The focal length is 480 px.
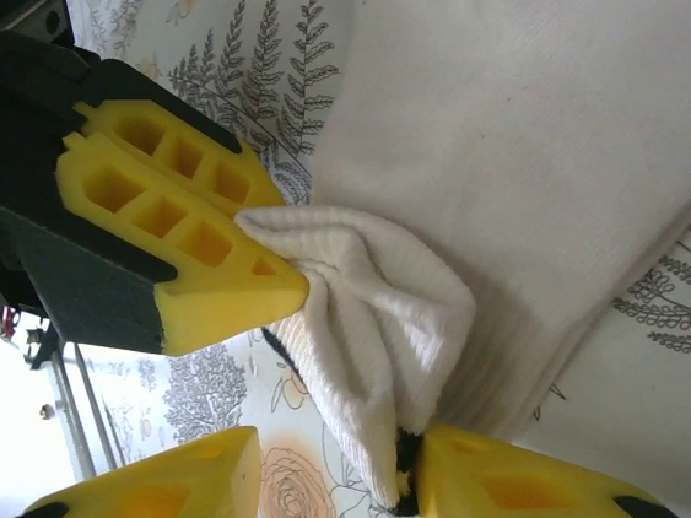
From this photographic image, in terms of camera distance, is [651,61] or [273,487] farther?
[273,487]

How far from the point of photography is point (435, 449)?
79mm

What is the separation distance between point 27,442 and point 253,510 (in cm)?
35.0

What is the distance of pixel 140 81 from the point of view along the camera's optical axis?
117 millimetres

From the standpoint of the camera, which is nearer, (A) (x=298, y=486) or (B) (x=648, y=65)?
(B) (x=648, y=65)

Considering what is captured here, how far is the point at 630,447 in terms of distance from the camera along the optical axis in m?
0.090

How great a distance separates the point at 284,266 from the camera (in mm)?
117

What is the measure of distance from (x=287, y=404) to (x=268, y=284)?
0.057 meters

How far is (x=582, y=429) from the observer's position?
0.312 ft

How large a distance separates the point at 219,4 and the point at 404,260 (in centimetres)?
13.1

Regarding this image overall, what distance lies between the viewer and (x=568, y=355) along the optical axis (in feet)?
0.316

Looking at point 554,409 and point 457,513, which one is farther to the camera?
point 554,409

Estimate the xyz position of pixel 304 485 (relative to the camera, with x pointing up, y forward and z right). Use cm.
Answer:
(-7.1, 14.8, -1.3)

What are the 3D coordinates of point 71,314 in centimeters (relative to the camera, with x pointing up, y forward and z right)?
(-1.4, 11.4, -6.7)

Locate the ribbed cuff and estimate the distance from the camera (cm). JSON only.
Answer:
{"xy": [365, 302], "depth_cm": 10.7}

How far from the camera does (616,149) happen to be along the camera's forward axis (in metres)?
0.090

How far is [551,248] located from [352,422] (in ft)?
0.172

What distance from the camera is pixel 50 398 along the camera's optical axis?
0.306 m
